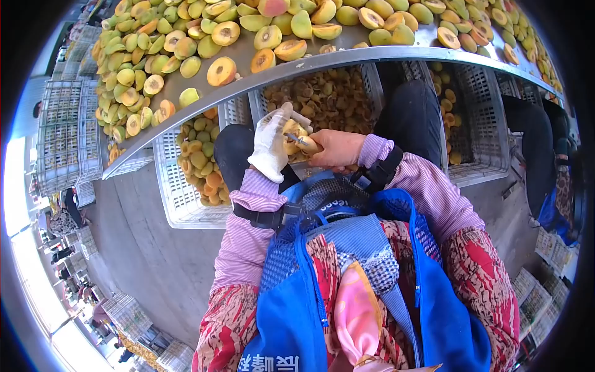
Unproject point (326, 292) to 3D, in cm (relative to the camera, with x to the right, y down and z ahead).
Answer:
(3.0, 9.9, 16.9)

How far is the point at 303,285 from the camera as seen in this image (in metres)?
0.168

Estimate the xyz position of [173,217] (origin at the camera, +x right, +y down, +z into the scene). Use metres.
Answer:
(-0.498, 0.101, 0.655)

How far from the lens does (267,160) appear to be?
29.5 centimetres

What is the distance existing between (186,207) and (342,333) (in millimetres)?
822

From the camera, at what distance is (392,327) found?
4.93 inches

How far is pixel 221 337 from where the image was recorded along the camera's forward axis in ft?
0.473

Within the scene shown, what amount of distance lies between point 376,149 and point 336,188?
0.127 meters

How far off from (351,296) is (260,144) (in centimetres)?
25.0

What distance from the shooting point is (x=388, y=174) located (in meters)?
0.254

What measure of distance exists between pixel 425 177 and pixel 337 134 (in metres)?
0.148

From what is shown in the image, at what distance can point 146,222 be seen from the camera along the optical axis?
1.068 m

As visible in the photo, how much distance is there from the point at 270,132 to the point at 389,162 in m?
0.185

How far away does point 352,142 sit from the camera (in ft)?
0.866

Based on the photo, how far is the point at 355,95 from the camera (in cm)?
50.6

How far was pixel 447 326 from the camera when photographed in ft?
0.292

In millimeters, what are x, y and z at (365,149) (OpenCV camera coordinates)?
(101, -62, 256)

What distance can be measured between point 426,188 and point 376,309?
17.9 centimetres
